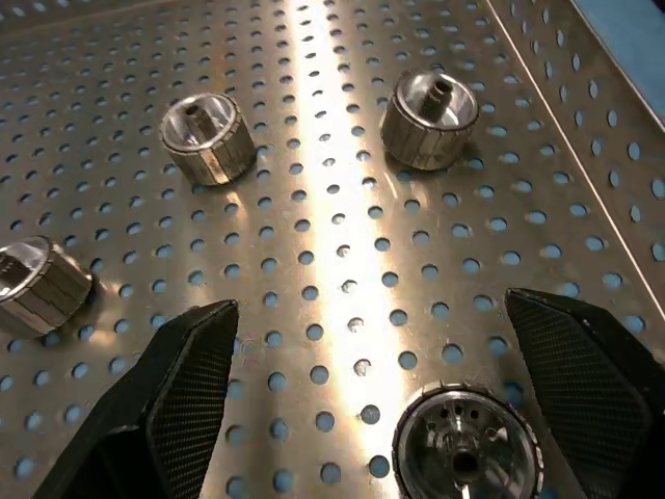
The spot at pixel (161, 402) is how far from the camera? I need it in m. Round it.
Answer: 0.06 m
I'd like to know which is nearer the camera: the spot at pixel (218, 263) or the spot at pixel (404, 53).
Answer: the spot at pixel (218, 263)
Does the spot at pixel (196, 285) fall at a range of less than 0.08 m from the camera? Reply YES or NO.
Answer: NO
